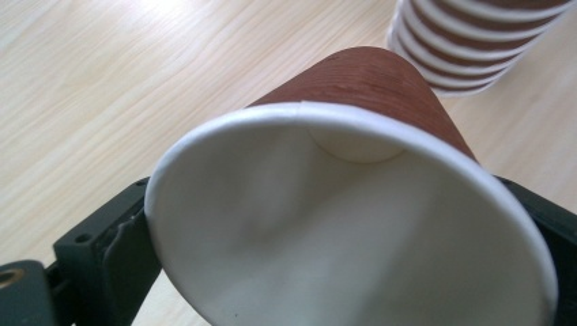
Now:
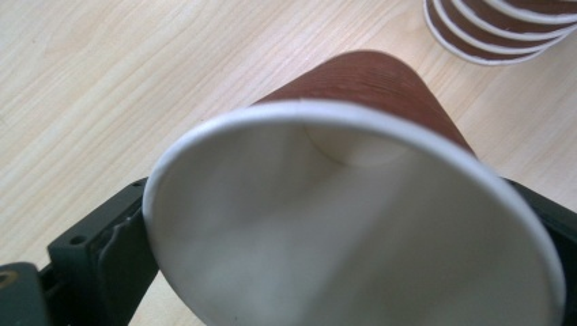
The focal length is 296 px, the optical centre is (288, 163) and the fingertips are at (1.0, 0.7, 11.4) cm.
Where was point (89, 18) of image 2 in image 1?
[103, 59]
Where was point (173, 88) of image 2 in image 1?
[171, 116]
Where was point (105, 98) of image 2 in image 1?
[110, 123]
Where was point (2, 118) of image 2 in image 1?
[16, 140]
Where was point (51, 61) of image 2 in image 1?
[66, 93]
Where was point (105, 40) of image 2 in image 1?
[115, 76]
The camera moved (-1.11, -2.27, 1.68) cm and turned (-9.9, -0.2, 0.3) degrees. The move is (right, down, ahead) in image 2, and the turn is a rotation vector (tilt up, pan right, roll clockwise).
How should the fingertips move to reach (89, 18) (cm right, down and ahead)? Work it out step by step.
Same point in image 1: (103, 59)
Lens distortion: small
Corrected for the turn = (103, 59) rotated by (9.9, 0.2, -0.3) degrees = (89, -1)
Disparity in y = -1 - 18 = -19 px
Pixels from centre = -1 - 163 = -164 px
Depth = (focal length × move down - pixels from centre × move ahead) / disparity = (296 × (-2.27) - (-164) × 1.68) / (-19) = (-671.92 - (-275.52)) / (-19) = -396.4 / (-19) = 20.9 cm
Right of the camera ≈ -14.3 cm
Down from the camera ≈ -10.3 cm
From the fingertips = (right, down, depth) - fingertips = (-14.3, -10.3, 20.9) - (1.0, 0.7, 11.4) = (-15.3, -11.0, 9.5) cm
Between the fingers? no
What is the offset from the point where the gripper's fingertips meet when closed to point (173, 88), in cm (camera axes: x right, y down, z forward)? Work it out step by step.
Same point in image 1: (171, 116)
Lens distortion: small
Corrected for the turn = (171, 116) rotated by (9.9, 0.2, -0.3) degrees = (167, 62)
Disparity in y = 62 - 88 = -26 px
Pixels from centre = 62 - 163 = -101 px
Depth = (focal length × move down - pixels from centre × move ahead) / disparity = (296 × (-2.27) - (-101) × 1.68) / (-26) = (-671.92 - (-169.68)) / (-26) = -502.24 / (-26) = 19.3 cm
Right of the camera = (x - centre x) × depth / focal length = (173 - 288) × 19.3 / 296 = -7.5 cm
Down from the camera = (y - centre y) × depth / focal length = (88 - 163) × 19.3 / 296 = -4.9 cm
From the fingertips = (right, down, depth) - fingertips = (-7.5, -4.9, 19.3) - (1.0, 0.7, 11.4) = (-8.5, -5.6, 7.9) cm
Between the fingers? no
